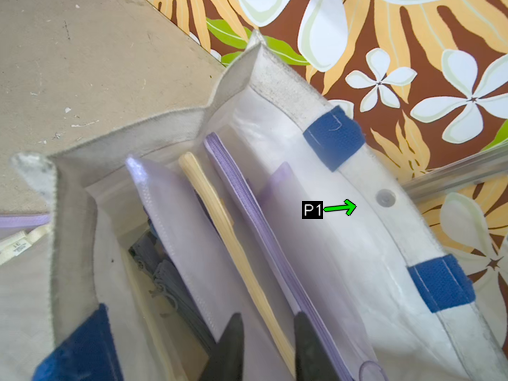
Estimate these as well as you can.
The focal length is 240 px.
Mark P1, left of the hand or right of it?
Right.
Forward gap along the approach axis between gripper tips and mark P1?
12.2 cm.
